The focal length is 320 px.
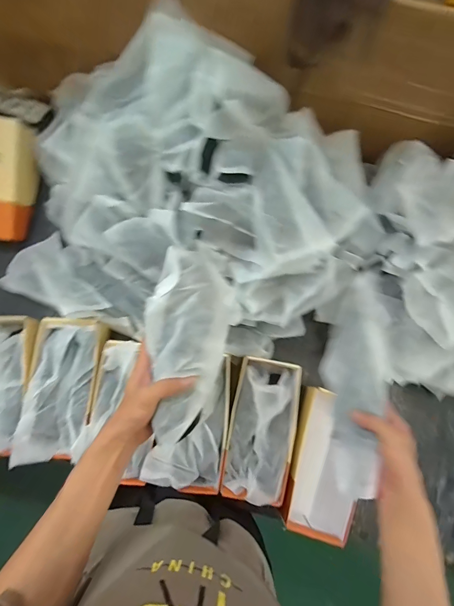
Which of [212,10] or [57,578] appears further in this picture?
[212,10]

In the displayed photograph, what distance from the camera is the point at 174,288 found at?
0.390 m

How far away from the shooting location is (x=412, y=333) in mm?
651

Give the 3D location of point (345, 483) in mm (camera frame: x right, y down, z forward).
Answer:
(166, 253, 452)

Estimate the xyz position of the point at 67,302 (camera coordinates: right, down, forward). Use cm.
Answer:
(-33.5, -0.1, 67.8)

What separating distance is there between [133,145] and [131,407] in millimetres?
471

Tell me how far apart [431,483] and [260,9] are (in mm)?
1033

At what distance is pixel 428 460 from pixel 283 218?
66.2 centimetres

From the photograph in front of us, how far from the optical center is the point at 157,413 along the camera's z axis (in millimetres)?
389

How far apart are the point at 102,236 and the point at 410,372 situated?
682 mm

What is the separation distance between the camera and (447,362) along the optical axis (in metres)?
0.655

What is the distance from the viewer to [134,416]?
1.245 feet

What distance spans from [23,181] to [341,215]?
0.758 metres

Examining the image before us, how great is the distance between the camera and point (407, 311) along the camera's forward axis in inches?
25.80

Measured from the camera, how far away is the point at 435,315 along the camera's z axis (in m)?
0.618

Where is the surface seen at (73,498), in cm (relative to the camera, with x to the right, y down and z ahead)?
(-17.2, 22.0, 36.1)

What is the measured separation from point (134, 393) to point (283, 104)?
0.641 m

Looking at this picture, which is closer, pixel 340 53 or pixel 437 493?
pixel 340 53

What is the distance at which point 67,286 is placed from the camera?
0.703m

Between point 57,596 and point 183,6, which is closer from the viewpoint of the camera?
point 57,596

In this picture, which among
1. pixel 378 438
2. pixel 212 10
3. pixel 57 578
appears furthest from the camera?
pixel 212 10

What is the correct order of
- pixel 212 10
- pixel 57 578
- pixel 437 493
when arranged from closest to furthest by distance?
pixel 57 578 → pixel 212 10 → pixel 437 493

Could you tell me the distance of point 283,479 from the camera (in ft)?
2.126
